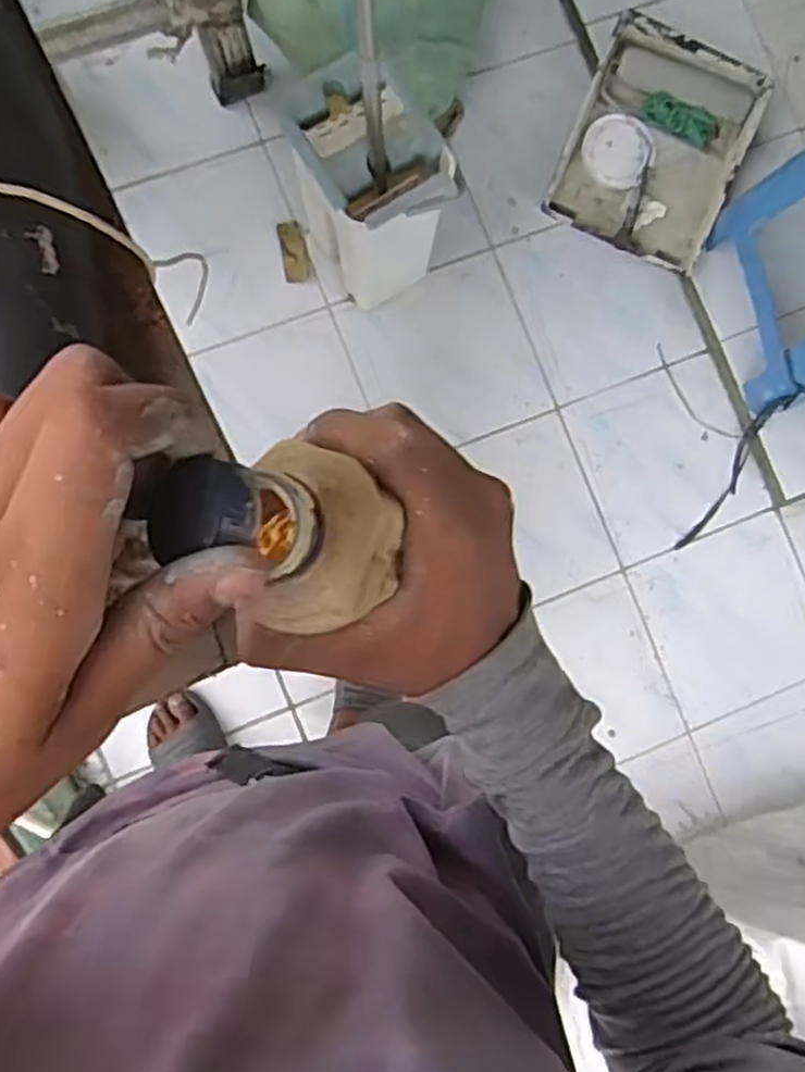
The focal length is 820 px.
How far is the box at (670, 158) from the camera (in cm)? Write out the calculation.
Opposite edges: (706, 43), (612, 246)
Real span ≈ 38.5 cm
Span in pixels = √((706 - 612)² + (246 - 43)²) = 224 px
Distance from the camera = focal length · real span / span in pixels = 820 · 38.5 / 224 = 140.9 cm
